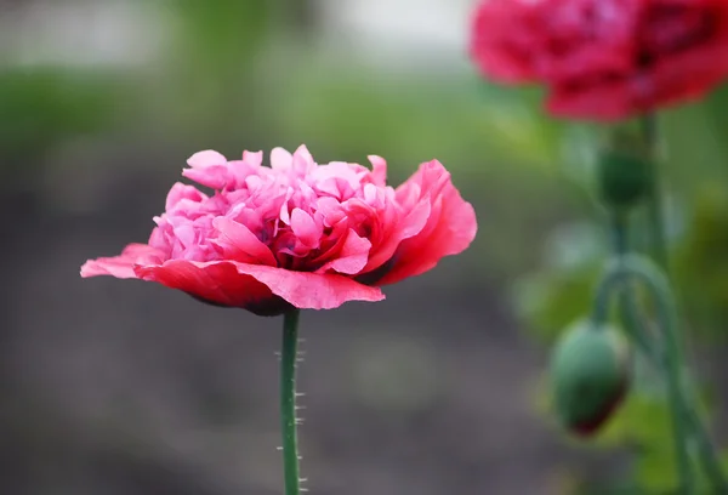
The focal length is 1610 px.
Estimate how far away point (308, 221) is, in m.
0.34
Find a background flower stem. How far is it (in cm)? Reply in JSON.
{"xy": [664, 263], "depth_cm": 53.6}
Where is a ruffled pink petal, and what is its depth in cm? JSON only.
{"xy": [259, 284], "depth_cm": 33.9}
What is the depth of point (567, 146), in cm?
65.6
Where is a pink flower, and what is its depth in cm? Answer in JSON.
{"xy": [296, 233], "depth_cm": 34.3}
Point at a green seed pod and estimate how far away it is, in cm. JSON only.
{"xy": [589, 376], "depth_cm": 48.6}
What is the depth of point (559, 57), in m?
0.51
